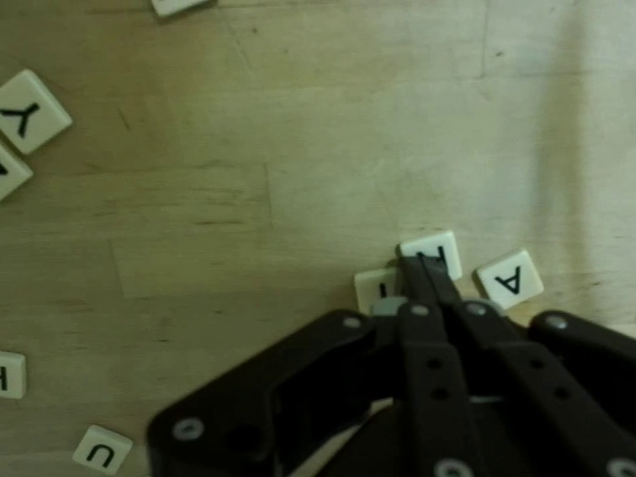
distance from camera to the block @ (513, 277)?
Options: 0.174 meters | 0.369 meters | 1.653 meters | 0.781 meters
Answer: 0.174 meters
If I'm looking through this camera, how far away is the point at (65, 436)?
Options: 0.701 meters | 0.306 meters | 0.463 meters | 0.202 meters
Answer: 0.202 meters
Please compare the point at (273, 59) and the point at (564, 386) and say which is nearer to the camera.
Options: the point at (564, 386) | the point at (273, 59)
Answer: the point at (564, 386)
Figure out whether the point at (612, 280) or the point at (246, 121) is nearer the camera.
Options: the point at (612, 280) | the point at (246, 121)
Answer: the point at (246, 121)
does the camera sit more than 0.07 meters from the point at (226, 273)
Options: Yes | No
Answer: Yes
